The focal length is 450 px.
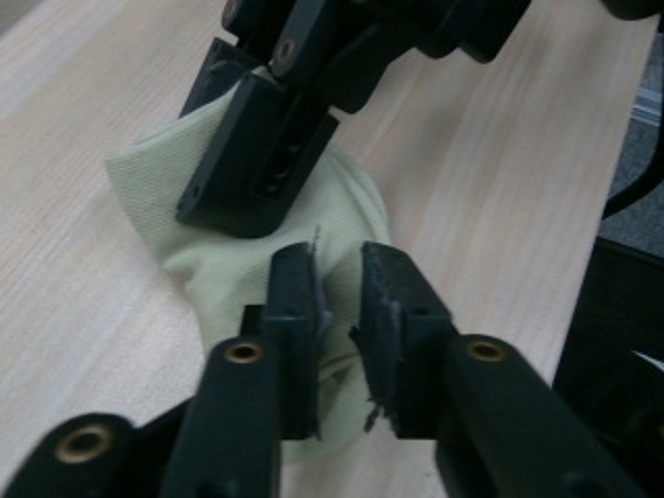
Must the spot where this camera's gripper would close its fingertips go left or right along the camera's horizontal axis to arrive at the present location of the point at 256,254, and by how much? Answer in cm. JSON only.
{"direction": "left", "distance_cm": 1.8}

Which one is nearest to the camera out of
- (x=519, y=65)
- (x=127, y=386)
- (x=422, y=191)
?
(x=127, y=386)

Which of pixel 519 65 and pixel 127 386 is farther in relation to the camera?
pixel 519 65

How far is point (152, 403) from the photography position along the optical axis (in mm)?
114

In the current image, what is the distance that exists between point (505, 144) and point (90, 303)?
5.63 inches

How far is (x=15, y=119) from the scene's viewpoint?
0.15 metres

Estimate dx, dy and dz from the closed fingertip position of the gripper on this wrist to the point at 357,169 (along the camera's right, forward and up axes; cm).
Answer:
(0.5, 1.2, 3.0)

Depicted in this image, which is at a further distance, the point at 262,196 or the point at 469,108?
the point at 469,108

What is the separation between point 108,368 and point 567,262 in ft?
0.45

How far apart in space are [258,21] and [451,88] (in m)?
0.08

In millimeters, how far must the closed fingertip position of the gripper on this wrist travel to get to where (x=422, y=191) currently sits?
51

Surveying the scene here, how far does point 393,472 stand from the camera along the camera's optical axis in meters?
0.11

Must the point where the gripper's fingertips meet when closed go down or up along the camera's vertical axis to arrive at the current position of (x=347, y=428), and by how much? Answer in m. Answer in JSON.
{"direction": "down", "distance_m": 0.037}

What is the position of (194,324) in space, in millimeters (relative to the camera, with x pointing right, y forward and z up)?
(-39, 124, -21)

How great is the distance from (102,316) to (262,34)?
0.09m

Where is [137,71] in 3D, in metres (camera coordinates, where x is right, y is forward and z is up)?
(-0.072, 0.162, 0.066)

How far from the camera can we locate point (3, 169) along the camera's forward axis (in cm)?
14.0

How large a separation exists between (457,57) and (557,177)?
0.199ft

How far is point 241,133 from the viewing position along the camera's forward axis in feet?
0.33

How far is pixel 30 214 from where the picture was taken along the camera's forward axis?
0.439 feet

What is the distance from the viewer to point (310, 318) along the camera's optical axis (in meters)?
0.07

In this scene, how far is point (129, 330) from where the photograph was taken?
0.398 feet

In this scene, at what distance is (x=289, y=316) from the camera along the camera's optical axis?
0.239 ft

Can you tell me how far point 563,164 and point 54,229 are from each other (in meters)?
0.17

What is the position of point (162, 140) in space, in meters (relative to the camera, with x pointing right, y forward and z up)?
(-0.041, 0.108, 0.027)

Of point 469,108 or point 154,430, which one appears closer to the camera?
point 154,430

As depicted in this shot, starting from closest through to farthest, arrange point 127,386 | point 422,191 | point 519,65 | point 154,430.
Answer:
point 154,430 → point 127,386 → point 422,191 → point 519,65
